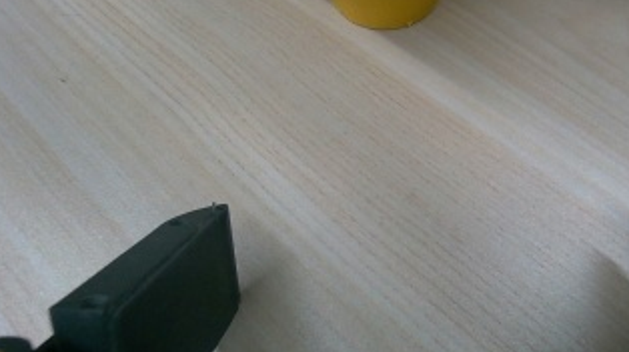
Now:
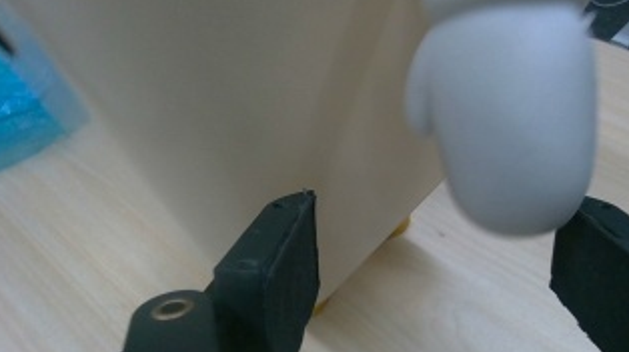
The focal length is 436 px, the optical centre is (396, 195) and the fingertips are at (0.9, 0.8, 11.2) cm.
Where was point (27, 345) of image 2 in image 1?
out of view
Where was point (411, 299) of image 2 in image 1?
[590, 14]
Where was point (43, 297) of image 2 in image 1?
out of view
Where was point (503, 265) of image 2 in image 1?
out of view
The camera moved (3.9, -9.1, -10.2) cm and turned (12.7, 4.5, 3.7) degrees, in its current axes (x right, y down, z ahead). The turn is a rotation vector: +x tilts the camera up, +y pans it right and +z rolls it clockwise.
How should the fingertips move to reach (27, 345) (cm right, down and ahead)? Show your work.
Match in image 1: out of view, so can't triangulate
Estimated depth: about 23.5 cm
Right of the camera: about -20.1 cm
Down from the camera: about 8.2 cm
Offset = (right, down, depth) - fingertips = (-20.1, 8.2, 23.5) - (0.9, 0.8, 11.2) = (-21.0, 7.4, 12.3) cm
Between the fingers? no
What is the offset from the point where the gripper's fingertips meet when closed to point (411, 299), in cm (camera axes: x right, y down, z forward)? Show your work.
Match in image 1: (590, 14)
Lens distortion: small
Corrected for the turn = (590, 14) rotated by (-12.7, -4.5, -3.7) degrees = (531, 113)
Shift in y = 113 - 299 = -186 px
Pixels from centre = 113 - 195 = -82 px
Depth = (focal length * move down - pixels from centre * move ahead) / shift = (436 * (-9.1) - (-82) * (-10.2)) / (-186) = (-3967.6 - 836.4) / (-186) = -4804 / (-186) = 25.8 cm
Right of the camera = (x - centre x) * depth / focal length = (411 - 396) * 25.8 / 436 = 0.9 cm
Down from the camera = (y - centre y) * depth / focal length = (299 - 195) * 25.8 / 436 = 6.2 cm
Offset = (right, down, depth) - fingertips = (0.9, 6.2, 25.8) - (0.9, 0.8, 11.2) = (0.0, 5.4, 14.6) cm
Between the fingers? no
